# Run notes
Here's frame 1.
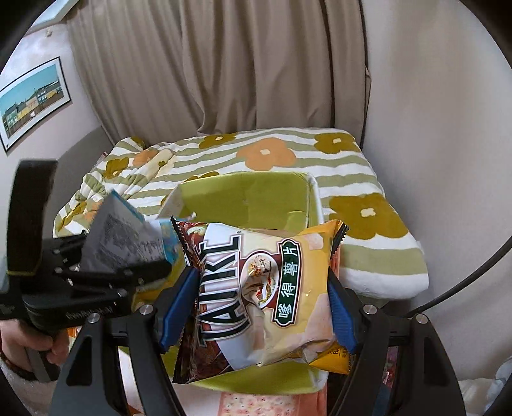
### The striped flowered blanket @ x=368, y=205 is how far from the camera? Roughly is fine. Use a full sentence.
The distance between the lens and the striped flowered blanket @ x=368, y=205 is 23 inches.

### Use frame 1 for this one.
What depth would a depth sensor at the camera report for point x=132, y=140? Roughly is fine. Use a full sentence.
Looking through the camera, point x=132, y=140 is about 49 inches away.

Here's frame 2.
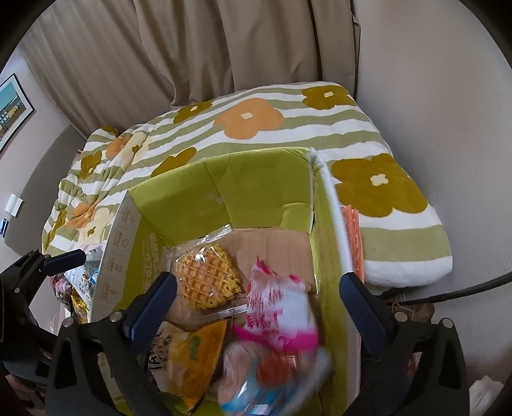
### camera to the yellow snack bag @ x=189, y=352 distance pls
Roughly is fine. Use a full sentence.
Seen from the camera, the yellow snack bag @ x=189, y=352 lies at a depth of 6 inches.

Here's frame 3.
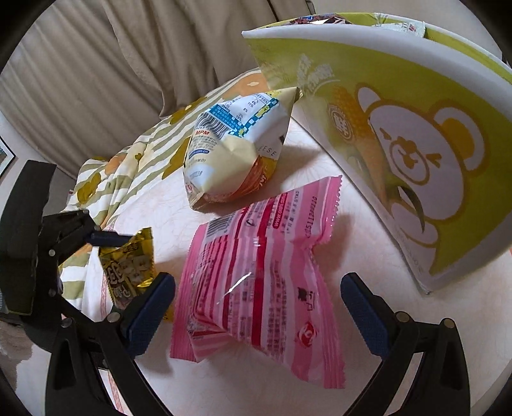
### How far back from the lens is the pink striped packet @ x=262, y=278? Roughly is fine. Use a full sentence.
The pink striped packet @ x=262, y=278 has a depth from the camera of 3 inches.

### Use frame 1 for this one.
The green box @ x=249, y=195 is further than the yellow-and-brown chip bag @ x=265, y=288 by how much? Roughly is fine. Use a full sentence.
From the camera, the green box @ x=249, y=195 is more distant than the yellow-and-brown chip bag @ x=265, y=288 by 11 inches.

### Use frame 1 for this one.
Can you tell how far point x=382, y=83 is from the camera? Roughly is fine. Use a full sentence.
Point x=382, y=83 is at a depth of 27 inches.

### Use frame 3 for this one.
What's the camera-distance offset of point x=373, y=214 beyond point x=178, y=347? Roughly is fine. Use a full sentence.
The depth offset of point x=373, y=214 relative to point x=178, y=347 is 1 inch.

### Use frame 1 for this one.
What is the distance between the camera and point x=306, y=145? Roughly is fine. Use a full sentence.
The camera sees point x=306, y=145 at a depth of 37 inches.

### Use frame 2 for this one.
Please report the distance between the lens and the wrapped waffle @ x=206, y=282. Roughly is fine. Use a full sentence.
From the lens, the wrapped waffle @ x=206, y=282 is about 9 inches away.

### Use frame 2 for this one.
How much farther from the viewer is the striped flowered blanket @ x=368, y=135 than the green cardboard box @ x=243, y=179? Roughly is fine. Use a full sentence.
The striped flowered blanket @ x=368, y=135 is more remote from the camera than the green cardboard box @ x=243, y=179 by 13 inches.

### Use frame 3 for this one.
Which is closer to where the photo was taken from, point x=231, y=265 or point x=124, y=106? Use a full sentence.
Depth-wise, of point x=231, y=265 and point x=124, y=106, the nearer is point x=231, y=265.

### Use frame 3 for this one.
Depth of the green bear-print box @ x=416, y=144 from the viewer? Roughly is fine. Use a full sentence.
The camera sees the green bear-print box @ x=416, y=144 at a depth of 2 inches.

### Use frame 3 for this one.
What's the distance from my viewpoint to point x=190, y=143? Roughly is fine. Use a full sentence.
The range from the camera to point x=190, y=143 is 5 inches.

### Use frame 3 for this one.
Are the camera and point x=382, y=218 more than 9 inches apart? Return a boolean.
false

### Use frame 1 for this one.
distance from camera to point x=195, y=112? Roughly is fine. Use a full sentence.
The depth of point x=195, y=112 is 50 inches.

